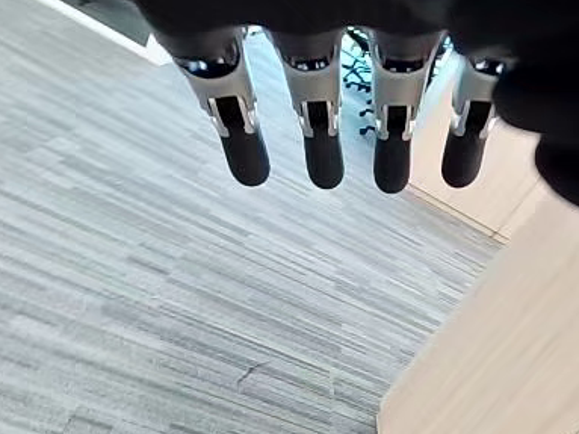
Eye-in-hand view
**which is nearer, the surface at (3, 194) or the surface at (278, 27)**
The surface at (278, 27).

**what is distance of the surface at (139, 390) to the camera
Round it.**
89 cm.

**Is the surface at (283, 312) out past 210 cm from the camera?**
No.

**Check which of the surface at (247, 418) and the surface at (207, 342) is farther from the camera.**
The surface at (207, 342).

